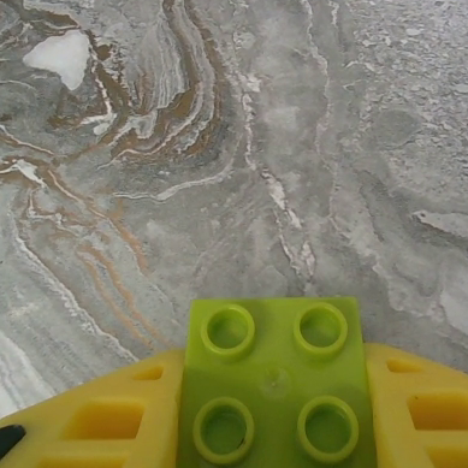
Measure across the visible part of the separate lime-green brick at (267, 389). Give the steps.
True span ≈ 3.0 cm
Endpoints: (183, 389), (367, 389)
Apparent span = 367 - 183 = 184 px
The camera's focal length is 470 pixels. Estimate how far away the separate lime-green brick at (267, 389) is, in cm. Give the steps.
Distance from the camera = focal length · true span / apparent span = 470 · 3.0 / 184 = 7.7 cm
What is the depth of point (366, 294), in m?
0.106
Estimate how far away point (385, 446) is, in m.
0.060
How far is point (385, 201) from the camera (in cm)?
11.5
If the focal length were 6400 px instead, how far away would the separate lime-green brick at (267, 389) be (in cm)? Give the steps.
Distance from the camera = focal length · true span / apparent span = 6400 · 3.0 / 184 = 104.3 cm
